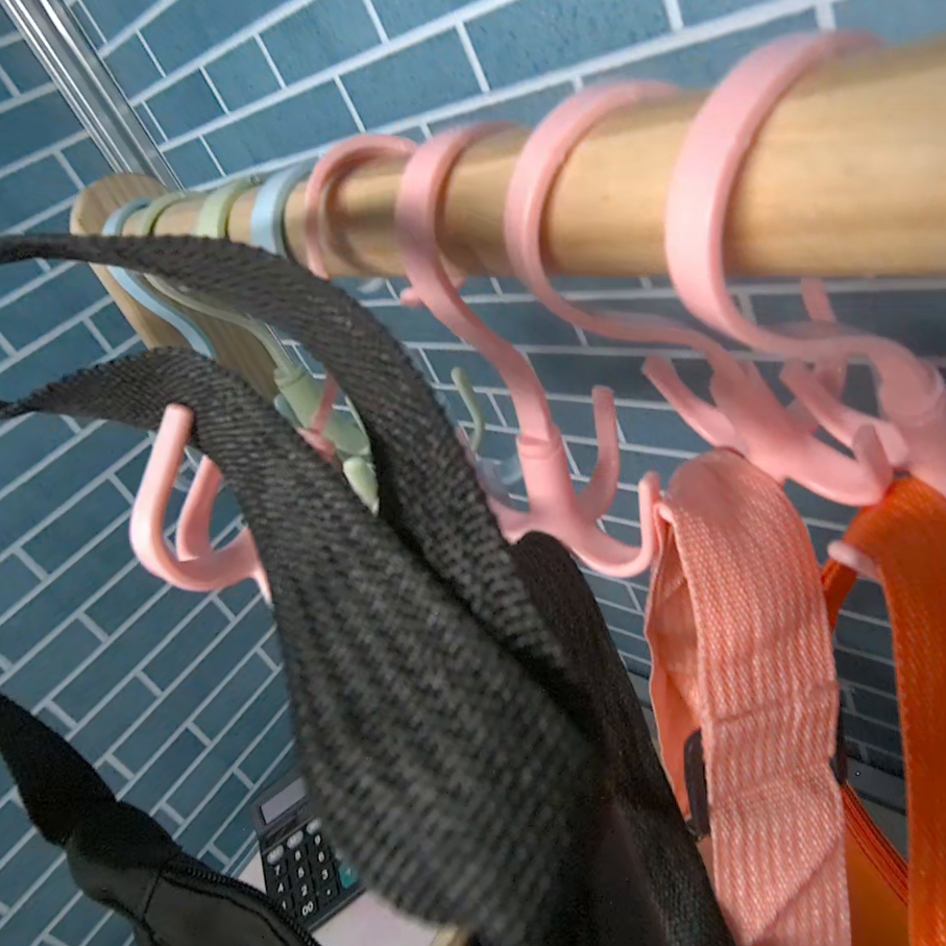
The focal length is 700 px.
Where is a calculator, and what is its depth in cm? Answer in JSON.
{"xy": [308, 879], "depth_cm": 65.8}
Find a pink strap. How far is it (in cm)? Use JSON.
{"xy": [738, 636], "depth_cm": 17.1}
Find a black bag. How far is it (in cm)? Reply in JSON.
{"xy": [572, 897], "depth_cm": 6.9}
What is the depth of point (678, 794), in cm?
20.3
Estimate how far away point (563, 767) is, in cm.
7.4
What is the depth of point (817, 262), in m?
0.097
